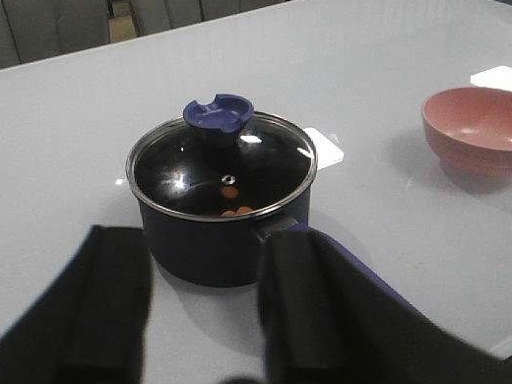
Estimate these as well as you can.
Q1. Let me know the length of the lid.
a: 16.9 cm
b: 8.5 cm
c: 33.5 cm
A1. a

